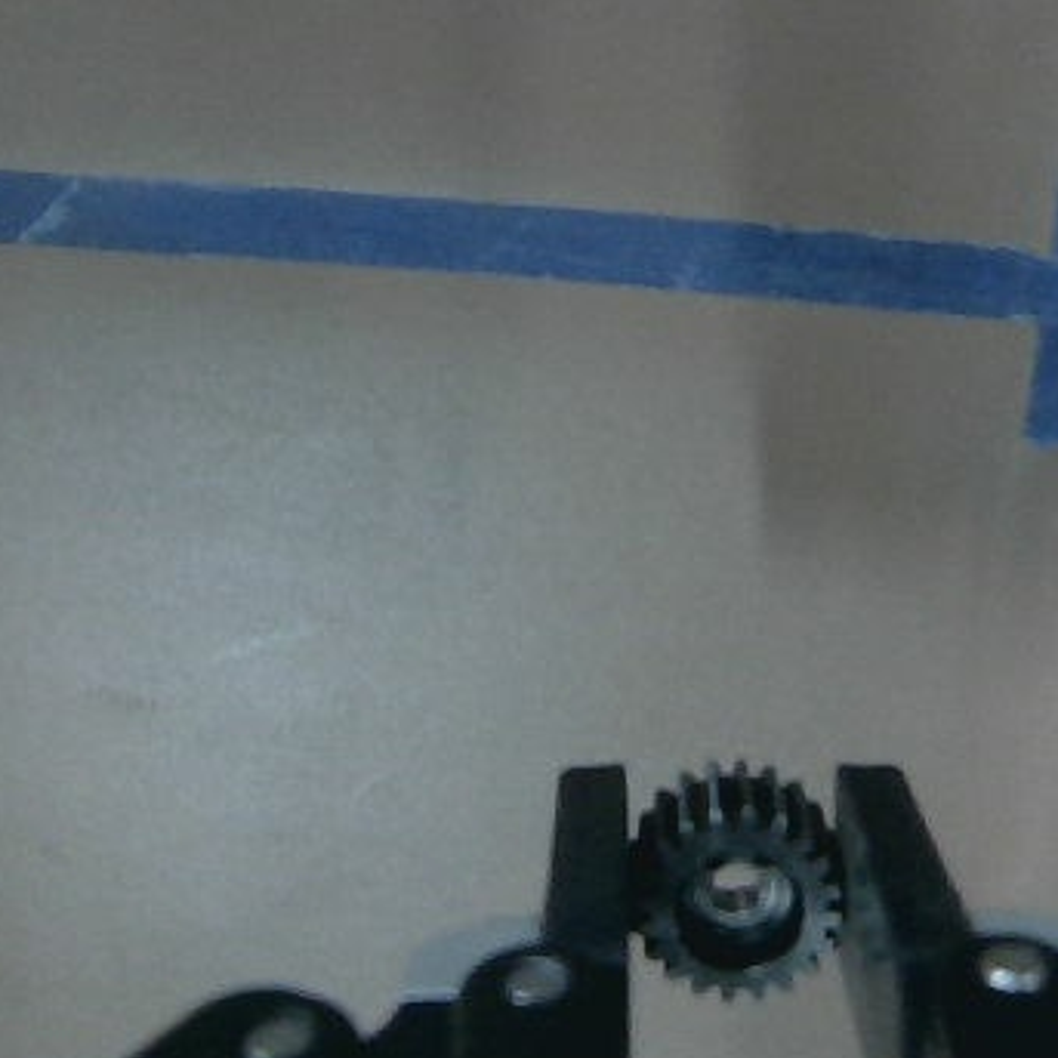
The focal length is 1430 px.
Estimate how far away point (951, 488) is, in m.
0.20
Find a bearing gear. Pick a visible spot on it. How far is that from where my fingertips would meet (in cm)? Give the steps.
Where the fingertips would meet: at (731, 855), depth ~ 16.0 cm
Bearing gear: at (732, 849), depth ~ 15.6 cm
Ahead = object depth - fingertip depth = 15.6 - 16.0 = -0.4 cm
Right of the fingertips ~ 0.0 cm
Down from the fingertips ~ -0.2 cm
Straight-line distance = sqrt(ahead**2 + right**2 + down**2) = sqrt((-0.4)**2 + 0.0**2 + (-0.2)**2) = 0.4 cm
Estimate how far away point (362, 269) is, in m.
0.20
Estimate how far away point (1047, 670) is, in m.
0.20
